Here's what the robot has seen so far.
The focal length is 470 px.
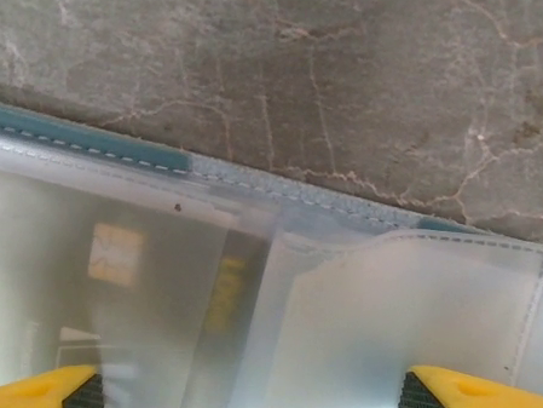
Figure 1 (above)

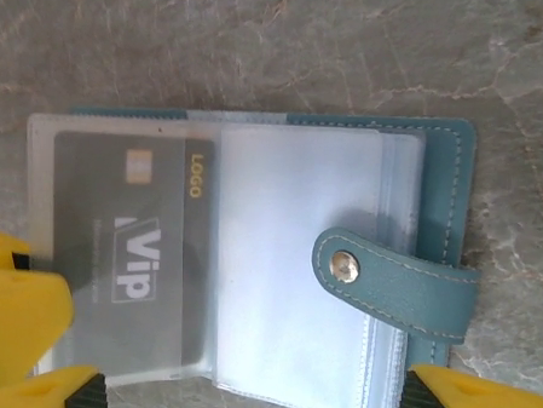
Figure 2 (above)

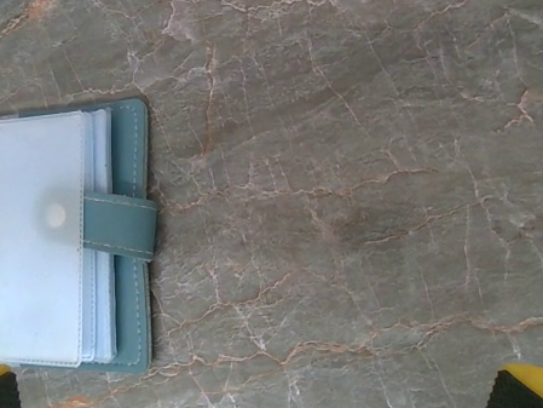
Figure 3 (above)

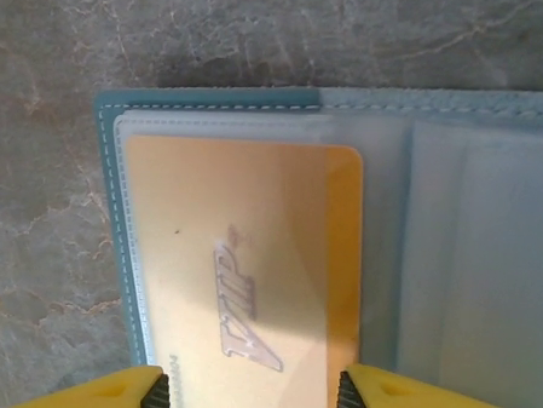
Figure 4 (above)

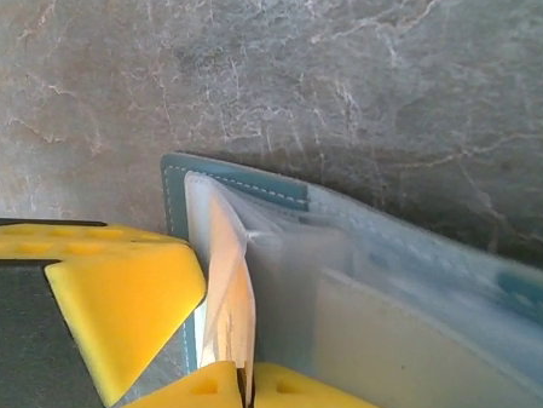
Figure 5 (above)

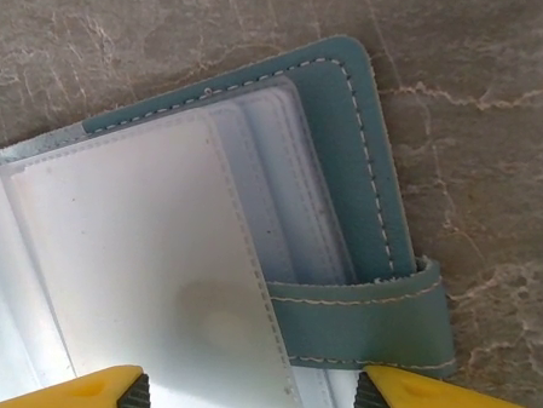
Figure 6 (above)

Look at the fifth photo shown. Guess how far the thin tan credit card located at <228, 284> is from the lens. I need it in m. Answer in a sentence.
Its depth is about 0.106 m.

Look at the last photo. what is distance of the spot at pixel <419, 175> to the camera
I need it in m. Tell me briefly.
About 0.085 m from the camera.

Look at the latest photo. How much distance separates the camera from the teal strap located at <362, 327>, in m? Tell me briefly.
0.083 m or so.

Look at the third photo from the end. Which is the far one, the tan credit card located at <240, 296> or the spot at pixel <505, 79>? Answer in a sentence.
It would be the tan credit card located at <240, 296>.

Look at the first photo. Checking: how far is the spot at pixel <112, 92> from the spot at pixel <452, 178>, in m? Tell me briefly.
Just about 0.062 m.

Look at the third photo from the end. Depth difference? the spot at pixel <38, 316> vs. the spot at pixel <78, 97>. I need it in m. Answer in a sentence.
The gap is 0.059 m.

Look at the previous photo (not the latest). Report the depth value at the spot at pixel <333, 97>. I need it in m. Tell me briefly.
Looks like 0.091 m.

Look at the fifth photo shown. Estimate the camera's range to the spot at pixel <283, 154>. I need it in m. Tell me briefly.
About 0.104 m.

